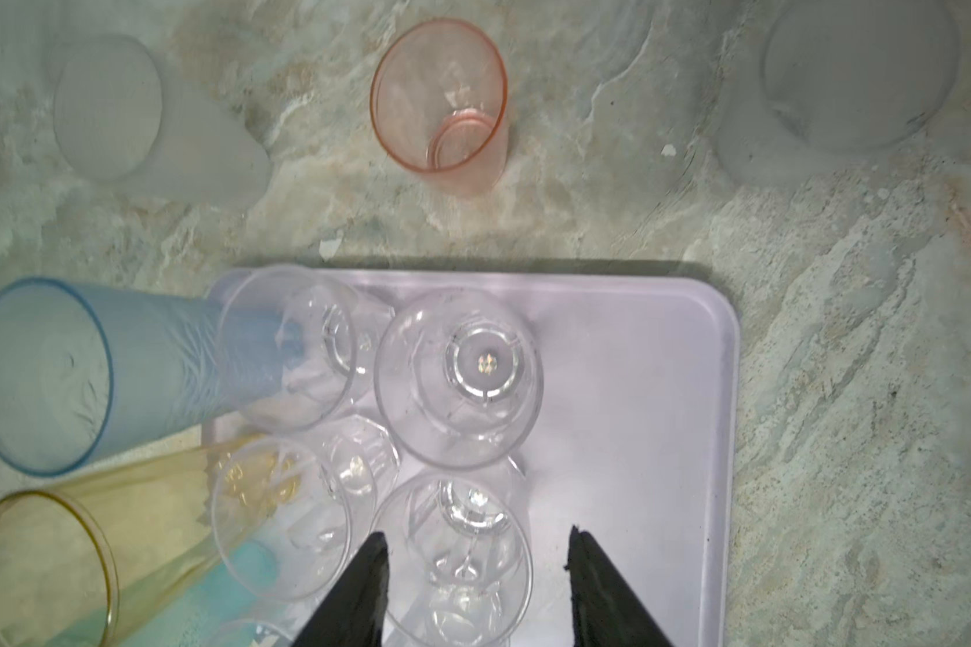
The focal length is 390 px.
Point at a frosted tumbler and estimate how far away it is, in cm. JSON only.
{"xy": [145, 136], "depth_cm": 21.2}
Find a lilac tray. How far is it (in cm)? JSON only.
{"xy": [625, 453], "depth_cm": 25.8}
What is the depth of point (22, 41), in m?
0.354
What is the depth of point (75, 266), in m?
0.347
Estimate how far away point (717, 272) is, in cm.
24.9
